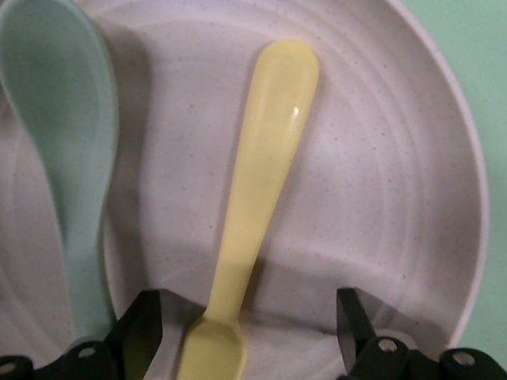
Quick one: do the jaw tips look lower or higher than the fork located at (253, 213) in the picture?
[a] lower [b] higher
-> a
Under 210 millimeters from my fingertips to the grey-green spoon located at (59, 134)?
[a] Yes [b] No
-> a
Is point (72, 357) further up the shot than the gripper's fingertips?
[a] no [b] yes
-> a
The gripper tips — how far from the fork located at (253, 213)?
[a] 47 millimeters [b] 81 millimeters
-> a
